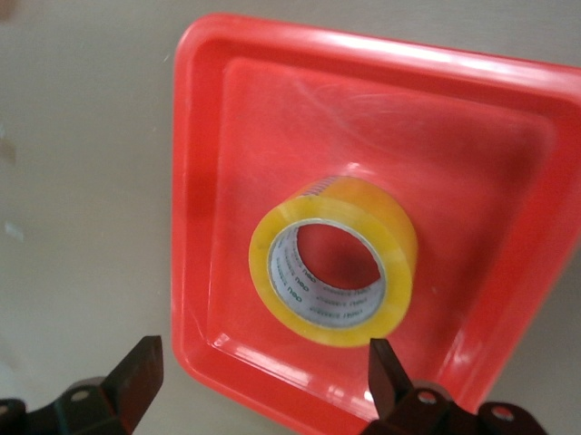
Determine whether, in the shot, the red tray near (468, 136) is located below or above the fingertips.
above
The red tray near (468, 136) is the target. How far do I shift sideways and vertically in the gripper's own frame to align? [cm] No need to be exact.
right 12 cm / up 10 cm
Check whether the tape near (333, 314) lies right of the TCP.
yes
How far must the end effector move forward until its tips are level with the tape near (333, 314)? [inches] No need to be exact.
4 in
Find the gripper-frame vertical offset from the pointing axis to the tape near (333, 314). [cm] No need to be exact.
down 2 cm
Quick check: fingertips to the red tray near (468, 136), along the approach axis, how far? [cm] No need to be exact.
6 cm
